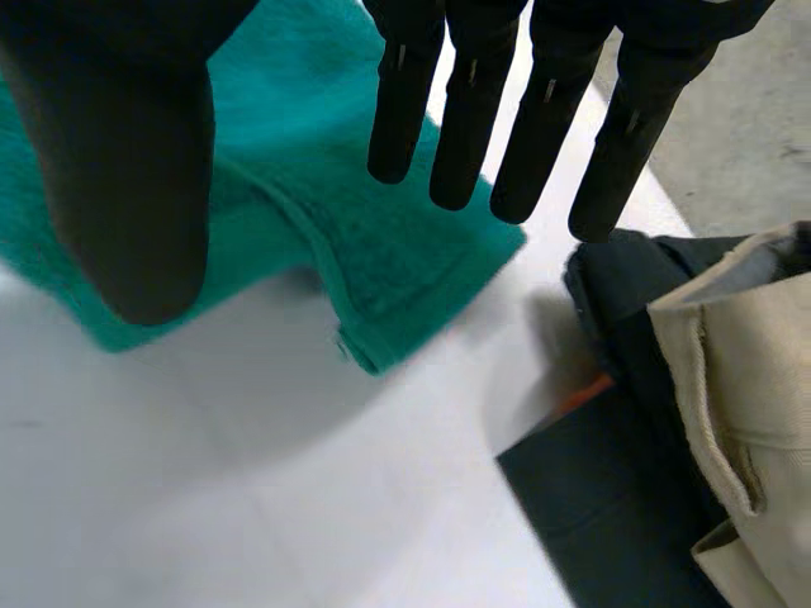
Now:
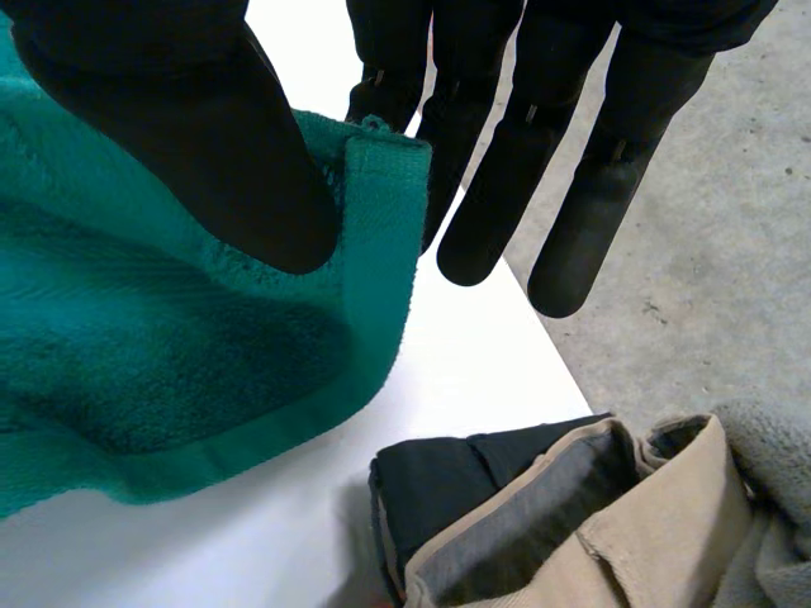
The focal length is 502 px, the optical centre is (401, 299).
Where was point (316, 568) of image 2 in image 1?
[521, 358]
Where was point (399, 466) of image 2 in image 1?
[606, 251]
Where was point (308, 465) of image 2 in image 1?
[498, 276]
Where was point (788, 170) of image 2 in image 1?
out of view
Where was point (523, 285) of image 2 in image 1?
hidden
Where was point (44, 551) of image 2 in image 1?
[323, 314]
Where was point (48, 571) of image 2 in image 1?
[330, 330]
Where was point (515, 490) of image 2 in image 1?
[715, 274]
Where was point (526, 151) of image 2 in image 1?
moved
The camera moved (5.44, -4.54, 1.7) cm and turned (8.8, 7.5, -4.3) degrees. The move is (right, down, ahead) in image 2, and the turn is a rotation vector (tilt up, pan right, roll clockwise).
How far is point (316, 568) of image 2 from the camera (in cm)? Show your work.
Same point in image 1: (521, 358)
Lens distortion: small
Corrected for the turn = (521, 358) rotated by (-8.8, -7.5, 4.3) degrees = (448, 443)
Parallax in x = 448 - 316 = 132 px
Pixels from centre = 448 - 401 = 47 px
Depth = (focal length * move right - pixels from centre * move ahead) / parallax = (502 * 5.44 - 47 * 1.7) / 132 = (2730.88 - 79.9) / 132 = 2650.98 / 132 = 20.1 cm
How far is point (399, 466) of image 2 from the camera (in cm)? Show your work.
Same point in image 1: (606, 251)
Lens distortion: small
Corrected for the turn = (606, 251) rotated by (-8.8, -7.5, 4.3) degrees = (533, 341)
Parallax in x = 533 - 399 = 134 px
Pixels from centre = 533 - 401 = 132 px
Depth = (focal length * move right - pixels from centre * move ahead) / parallax = (502 * 5.44 - 132 * 1.7) / 134 = (2730.88 - 224.4) / 134 = 2506.48 / 134 = 18.7 cm
